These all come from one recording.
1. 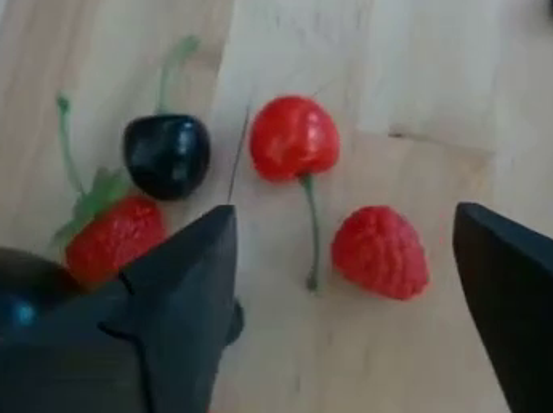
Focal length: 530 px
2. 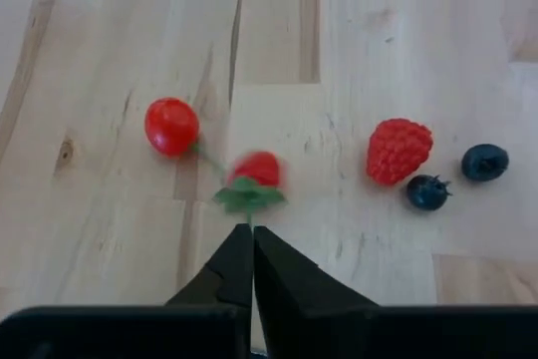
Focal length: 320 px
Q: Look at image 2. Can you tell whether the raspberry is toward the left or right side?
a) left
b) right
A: b
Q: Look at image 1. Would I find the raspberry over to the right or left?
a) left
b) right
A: b
